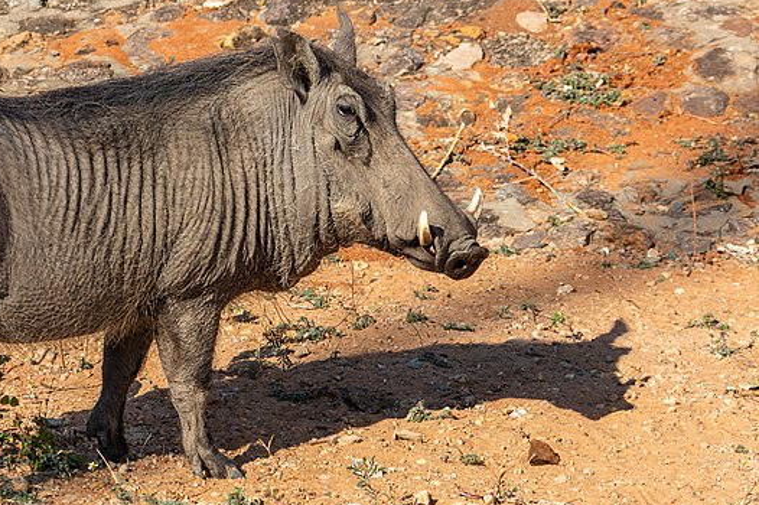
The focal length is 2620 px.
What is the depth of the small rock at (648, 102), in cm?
1884.4
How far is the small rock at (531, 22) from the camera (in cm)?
2065.6
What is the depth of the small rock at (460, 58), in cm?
2017.2
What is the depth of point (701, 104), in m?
18.734
